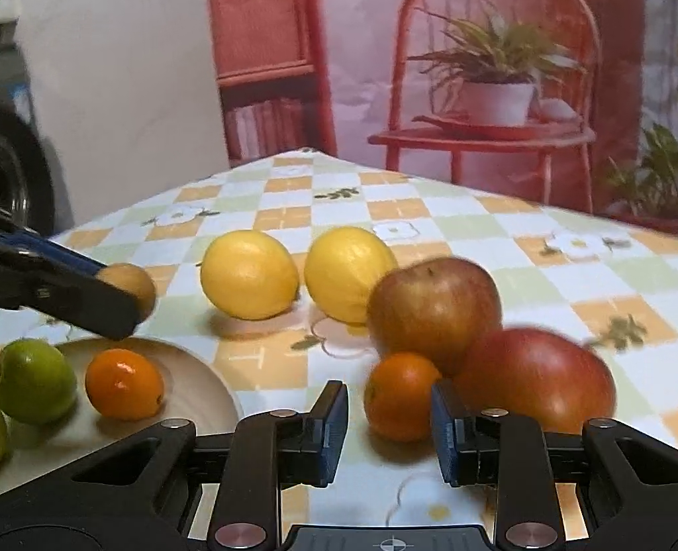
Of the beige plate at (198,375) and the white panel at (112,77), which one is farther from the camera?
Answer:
white panel
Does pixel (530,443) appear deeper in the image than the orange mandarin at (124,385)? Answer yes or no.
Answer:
No
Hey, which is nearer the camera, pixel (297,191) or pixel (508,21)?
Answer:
pixel (297,191)
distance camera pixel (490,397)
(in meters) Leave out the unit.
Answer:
0.17
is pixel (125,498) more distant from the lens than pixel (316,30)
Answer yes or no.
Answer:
No
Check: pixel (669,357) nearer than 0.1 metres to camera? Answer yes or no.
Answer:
No
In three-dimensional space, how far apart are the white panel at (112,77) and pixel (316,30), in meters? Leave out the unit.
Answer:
0.65
